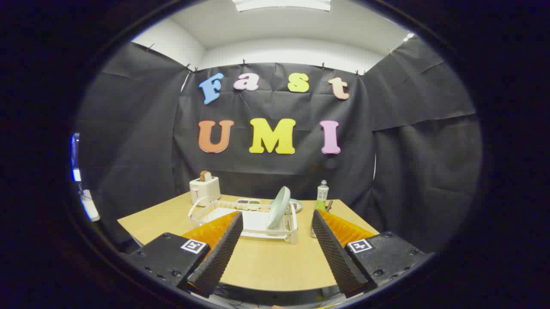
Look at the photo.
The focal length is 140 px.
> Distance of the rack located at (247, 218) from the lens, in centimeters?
About 56cm
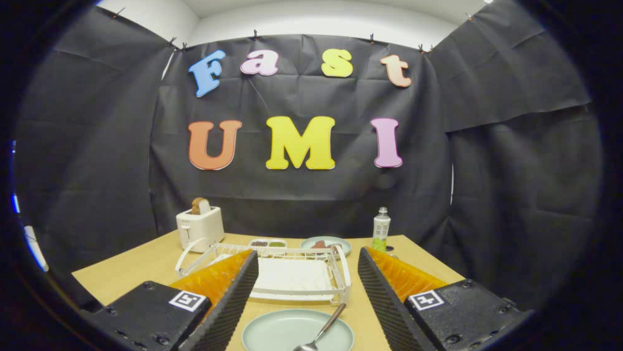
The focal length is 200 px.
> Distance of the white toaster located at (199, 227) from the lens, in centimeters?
About 59cm
